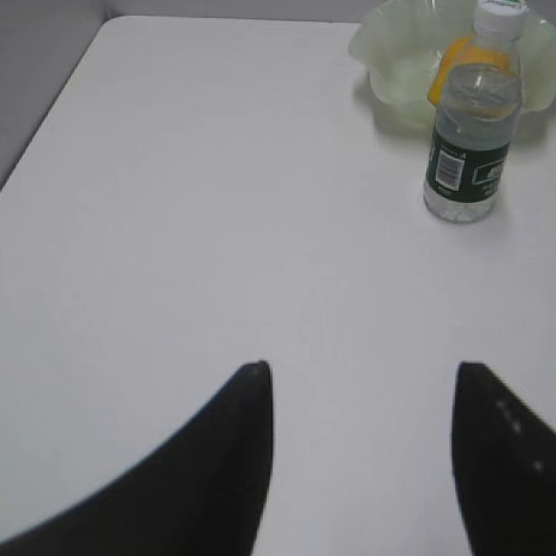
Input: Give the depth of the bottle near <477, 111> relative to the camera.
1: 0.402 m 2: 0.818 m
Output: 1
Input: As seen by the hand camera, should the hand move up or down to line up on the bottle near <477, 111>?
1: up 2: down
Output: 1
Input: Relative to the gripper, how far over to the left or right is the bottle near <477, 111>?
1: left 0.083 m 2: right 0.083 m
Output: 2
